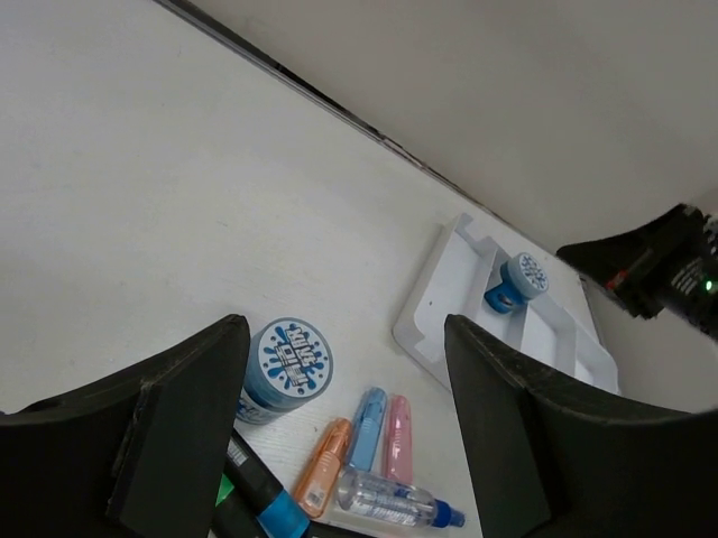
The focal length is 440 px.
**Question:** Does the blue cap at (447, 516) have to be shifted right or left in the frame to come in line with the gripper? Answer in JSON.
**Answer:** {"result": "left"}

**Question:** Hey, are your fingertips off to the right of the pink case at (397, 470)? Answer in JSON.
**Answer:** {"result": false}

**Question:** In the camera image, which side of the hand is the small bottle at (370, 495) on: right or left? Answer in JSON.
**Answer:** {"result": "right"}

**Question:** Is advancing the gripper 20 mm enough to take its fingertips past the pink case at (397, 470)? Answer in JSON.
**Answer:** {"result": false}

